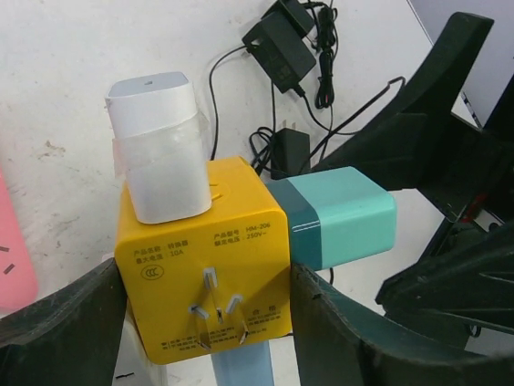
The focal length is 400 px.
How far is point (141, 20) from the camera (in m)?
0.366
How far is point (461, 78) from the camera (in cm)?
20.8
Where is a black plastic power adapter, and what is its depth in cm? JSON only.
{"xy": [290, 141], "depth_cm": 40.1}
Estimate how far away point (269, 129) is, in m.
0.418
